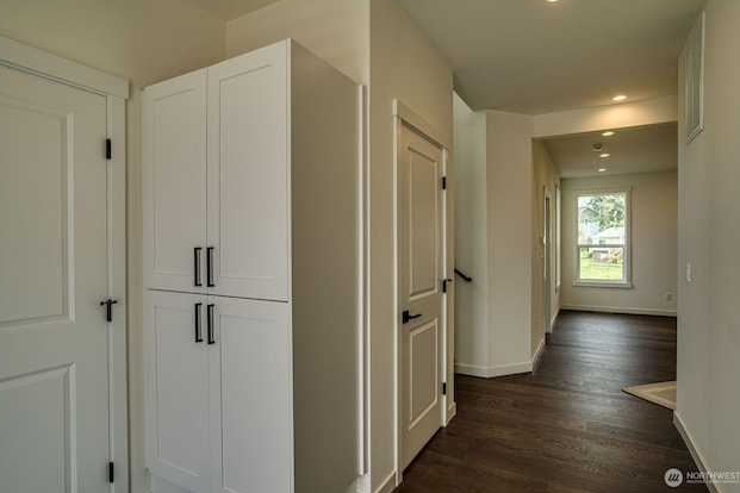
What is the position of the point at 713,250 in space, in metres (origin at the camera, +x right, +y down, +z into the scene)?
(1.82, 0.02, 2.04)

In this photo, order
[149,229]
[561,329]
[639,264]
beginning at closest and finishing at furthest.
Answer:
[149,229] → [561,329] → [639,264]

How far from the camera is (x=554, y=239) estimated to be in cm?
647

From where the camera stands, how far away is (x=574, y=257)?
304 inches

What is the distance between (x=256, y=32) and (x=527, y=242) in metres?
3.17

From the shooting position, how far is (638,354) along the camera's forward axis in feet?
15.3

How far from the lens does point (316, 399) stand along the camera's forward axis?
5.25 feet

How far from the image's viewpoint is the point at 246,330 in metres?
1.61

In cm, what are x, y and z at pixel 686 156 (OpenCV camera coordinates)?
(210, -60, 254)

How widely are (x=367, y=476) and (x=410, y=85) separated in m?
2.18

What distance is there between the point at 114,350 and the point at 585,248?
8026 mm

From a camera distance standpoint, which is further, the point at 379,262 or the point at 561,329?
the point at 561,329

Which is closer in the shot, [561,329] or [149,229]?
[149,229]

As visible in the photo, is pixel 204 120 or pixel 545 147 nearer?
pixel 204 120

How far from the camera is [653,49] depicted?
2731 mm

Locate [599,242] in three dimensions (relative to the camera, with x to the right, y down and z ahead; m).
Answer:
(4.51, -0.08, 7.55)

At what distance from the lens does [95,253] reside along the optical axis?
1.79 meters

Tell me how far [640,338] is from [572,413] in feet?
10.6

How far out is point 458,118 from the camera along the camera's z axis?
4094 mm

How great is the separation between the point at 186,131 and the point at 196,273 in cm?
66

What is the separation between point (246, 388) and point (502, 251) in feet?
10.1

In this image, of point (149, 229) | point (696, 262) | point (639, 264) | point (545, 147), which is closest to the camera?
point (149, 229)

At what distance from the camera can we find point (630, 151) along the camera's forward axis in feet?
18.1
